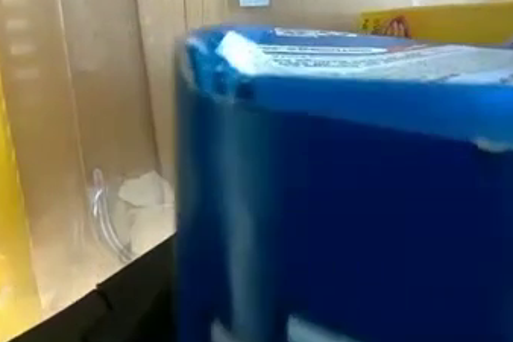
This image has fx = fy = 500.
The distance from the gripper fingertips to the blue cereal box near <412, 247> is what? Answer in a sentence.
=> The Euclidean distance from the gripper fingertips to the blue cereal box near <412, 247> is 2.6 in.
